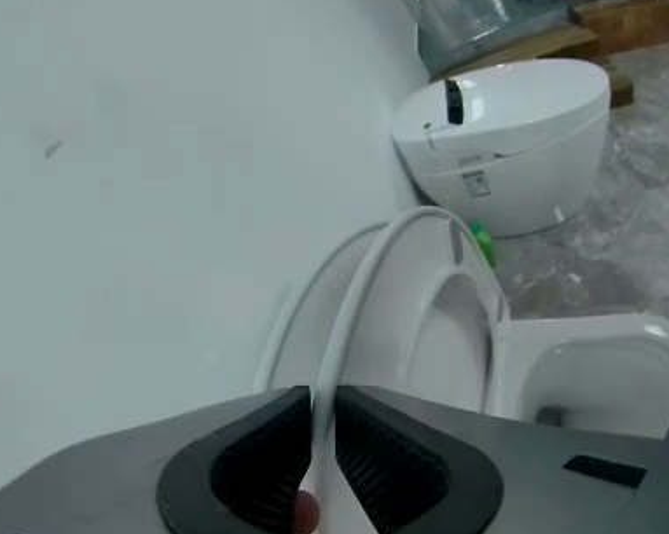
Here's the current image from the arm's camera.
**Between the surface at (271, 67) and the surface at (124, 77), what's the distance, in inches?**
around 11.8 in

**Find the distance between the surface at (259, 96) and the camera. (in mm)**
around 415 mm

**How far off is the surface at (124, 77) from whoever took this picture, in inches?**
around 9.4 in

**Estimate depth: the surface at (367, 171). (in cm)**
around 66.3 cm

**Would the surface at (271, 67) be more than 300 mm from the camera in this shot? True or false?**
true

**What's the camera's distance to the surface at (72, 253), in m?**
around 0.199 m

